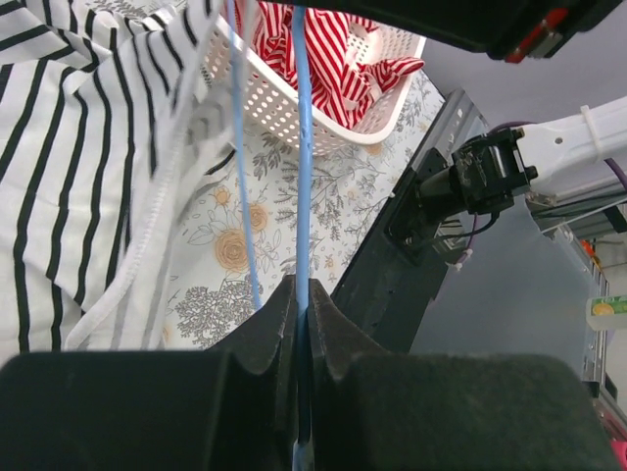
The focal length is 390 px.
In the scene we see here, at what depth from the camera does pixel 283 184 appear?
0.413 meters

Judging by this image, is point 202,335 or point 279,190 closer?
point 202,335

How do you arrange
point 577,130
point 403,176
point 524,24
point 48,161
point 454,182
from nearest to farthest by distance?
point 524,24 → point 48,161 → point 577,130 → point 454,182 → point 403,176

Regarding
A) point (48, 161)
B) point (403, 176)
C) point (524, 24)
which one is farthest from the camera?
point (403, 176)

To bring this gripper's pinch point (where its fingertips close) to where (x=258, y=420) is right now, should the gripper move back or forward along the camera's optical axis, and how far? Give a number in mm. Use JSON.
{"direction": "back", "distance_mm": 100}

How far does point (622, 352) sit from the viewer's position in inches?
31.37

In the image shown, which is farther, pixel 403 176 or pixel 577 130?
pixel 403 176

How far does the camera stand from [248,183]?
388 millimetres

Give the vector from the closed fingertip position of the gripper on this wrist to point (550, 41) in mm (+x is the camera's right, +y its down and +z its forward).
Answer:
(79, -81, -29)

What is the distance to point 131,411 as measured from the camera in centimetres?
3.0

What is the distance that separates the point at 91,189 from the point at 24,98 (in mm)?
76

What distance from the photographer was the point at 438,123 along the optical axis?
0.630m

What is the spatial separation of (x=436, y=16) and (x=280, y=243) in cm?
29.0

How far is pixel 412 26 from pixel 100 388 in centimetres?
12.8

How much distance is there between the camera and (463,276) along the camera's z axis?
0.554m

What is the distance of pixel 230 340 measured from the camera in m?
0.085

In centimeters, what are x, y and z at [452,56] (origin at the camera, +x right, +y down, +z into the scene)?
(25.5, -31.8, 66.4)

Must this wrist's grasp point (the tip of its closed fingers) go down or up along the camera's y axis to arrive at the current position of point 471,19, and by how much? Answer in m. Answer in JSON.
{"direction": "up", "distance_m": 0.087}

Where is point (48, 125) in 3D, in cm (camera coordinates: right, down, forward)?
(-19.1, -8.5, 28.2)

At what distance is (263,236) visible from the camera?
38.2cm

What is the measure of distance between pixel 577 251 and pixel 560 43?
854 millimetres

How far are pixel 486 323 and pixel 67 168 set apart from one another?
547mm

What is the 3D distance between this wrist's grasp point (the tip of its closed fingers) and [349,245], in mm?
299

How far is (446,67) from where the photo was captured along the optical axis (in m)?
0.678

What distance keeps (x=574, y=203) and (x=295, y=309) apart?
789 mm

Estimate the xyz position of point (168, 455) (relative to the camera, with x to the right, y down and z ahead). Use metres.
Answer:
(-0.010, 0.016, 0.028)
